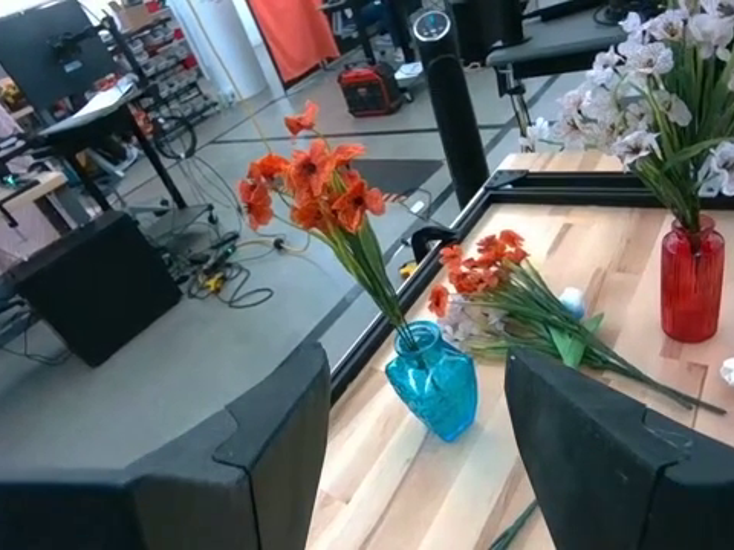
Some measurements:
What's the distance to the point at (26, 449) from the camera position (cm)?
214.5 cm
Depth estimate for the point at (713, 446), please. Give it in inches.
2.4 in
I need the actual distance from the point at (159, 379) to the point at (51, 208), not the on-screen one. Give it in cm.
130.2 cm
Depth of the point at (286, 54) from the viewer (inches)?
211.2 in
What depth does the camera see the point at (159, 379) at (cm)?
223.6 cm
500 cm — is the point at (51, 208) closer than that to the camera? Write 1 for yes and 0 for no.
1
